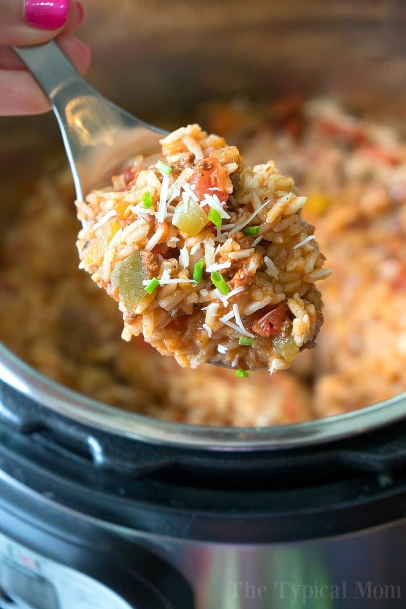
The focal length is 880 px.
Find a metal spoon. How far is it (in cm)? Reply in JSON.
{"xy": [89, 121], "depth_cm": 29.5}
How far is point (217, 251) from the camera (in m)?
0.246
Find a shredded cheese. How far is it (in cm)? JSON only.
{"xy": [163, 199], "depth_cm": 24.7}
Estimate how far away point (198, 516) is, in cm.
26.0
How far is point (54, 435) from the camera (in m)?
0.273
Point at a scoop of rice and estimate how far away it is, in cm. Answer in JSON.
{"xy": [206, 254], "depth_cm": 24.6}
